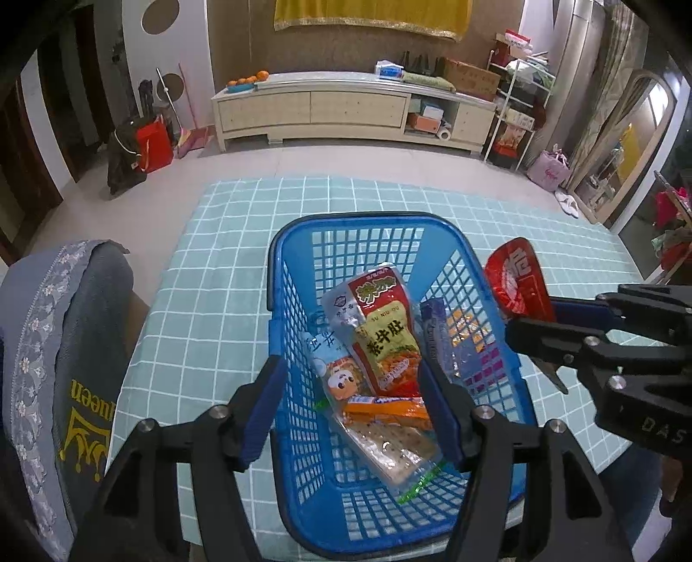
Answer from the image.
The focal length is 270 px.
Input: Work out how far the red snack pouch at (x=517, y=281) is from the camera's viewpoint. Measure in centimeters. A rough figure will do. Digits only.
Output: 12
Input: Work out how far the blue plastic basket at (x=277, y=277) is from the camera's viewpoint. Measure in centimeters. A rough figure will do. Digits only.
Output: 19
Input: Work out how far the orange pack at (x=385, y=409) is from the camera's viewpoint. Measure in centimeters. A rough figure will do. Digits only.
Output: 20
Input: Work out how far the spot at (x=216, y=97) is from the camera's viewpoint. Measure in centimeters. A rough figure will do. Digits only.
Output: 104
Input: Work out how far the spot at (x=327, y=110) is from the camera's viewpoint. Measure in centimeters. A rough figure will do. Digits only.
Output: 120
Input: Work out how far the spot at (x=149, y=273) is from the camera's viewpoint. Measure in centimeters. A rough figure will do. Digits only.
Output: 84
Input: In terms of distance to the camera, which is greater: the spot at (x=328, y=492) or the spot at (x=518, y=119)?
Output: spot at (x=518, y=119)
